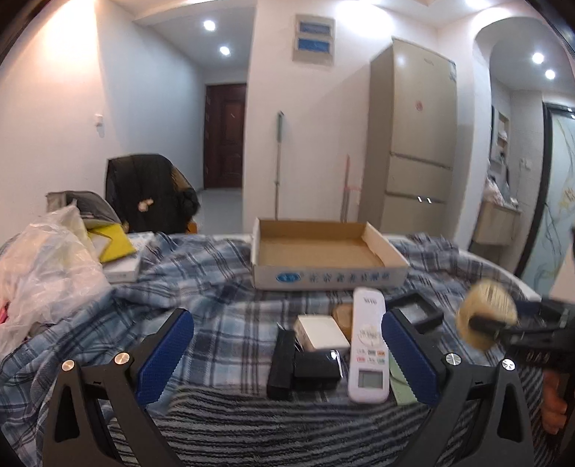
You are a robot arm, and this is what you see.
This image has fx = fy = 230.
Of the spot at 421,157 and the spot at 250,224, the camera is closer to the spot at 421,157.
Along the camera's viewing axis, the spot at 265,60 is 1.37m out.
Seen from the camera, the spot at 186,164 lies at a depth of 3.42m.
